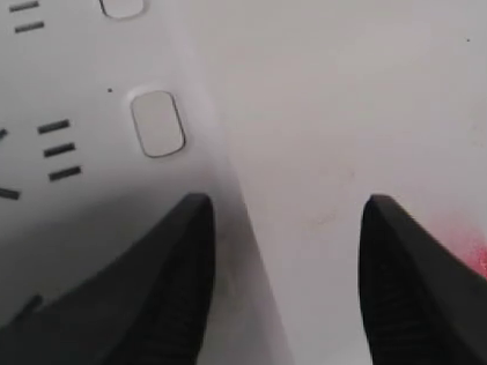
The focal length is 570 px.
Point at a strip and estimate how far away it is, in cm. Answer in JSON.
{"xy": [16, 82], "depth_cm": 15.1}
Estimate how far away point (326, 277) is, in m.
0.178
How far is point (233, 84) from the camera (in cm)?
19.2
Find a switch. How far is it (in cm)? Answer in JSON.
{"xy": [156, 124], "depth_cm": 15.4}
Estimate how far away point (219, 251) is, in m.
0.148
